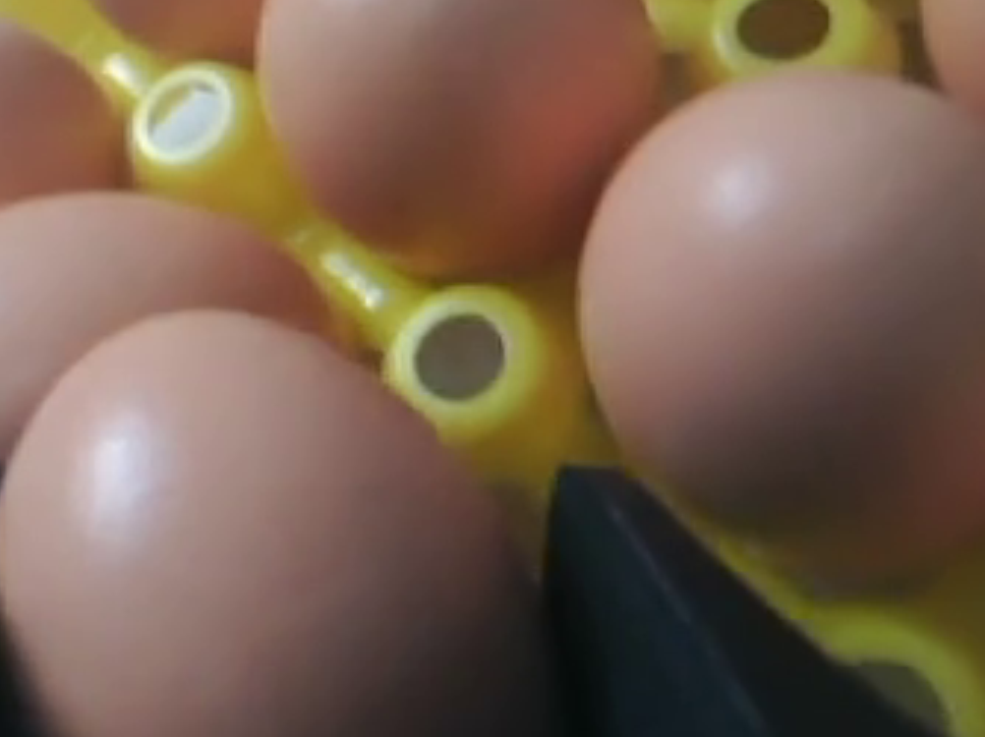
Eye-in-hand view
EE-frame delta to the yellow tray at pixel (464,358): Right: 0.019 meters, up: 0.003 meters, forward: 0.032 meters
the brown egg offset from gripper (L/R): Left: 0.001 meters
